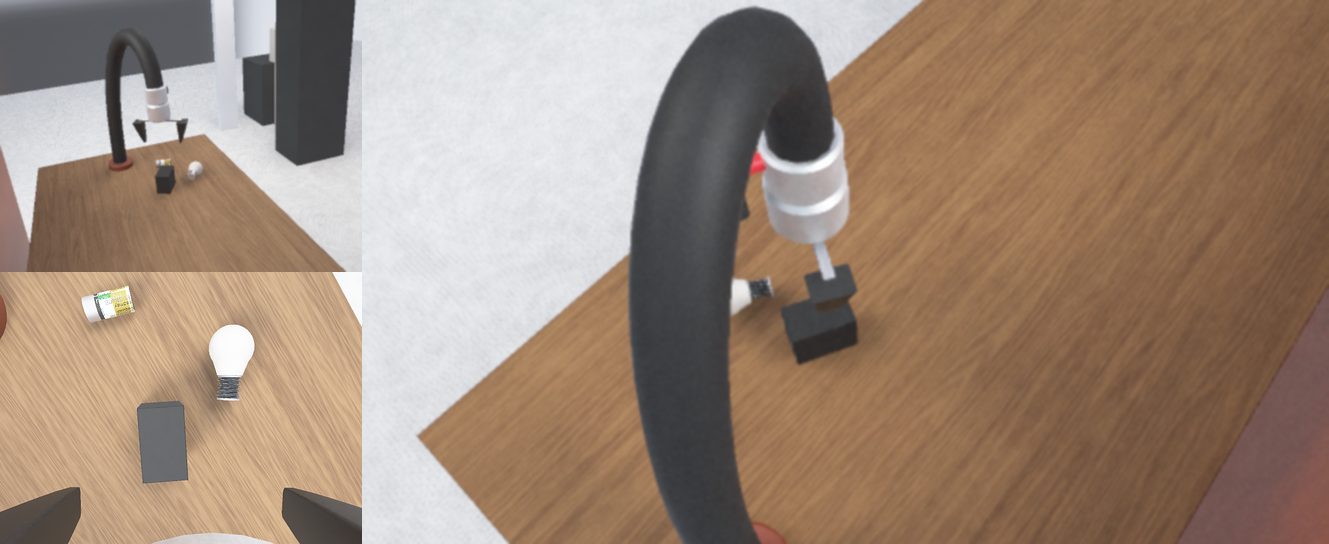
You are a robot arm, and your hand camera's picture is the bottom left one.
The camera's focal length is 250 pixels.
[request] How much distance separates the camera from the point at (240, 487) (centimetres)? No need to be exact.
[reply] Approximately 30 centimetres.
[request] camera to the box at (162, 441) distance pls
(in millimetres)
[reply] Roughly 227 millimetres.
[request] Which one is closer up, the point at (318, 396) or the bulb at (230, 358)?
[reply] The bulb at (230, 358) is closer.
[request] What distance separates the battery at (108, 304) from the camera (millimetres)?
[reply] Roughly 245 millimetres from the viewpoint.
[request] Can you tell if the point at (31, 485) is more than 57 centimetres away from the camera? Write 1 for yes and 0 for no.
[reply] 0
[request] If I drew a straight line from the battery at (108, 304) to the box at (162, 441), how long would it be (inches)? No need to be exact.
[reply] About 6 inches.
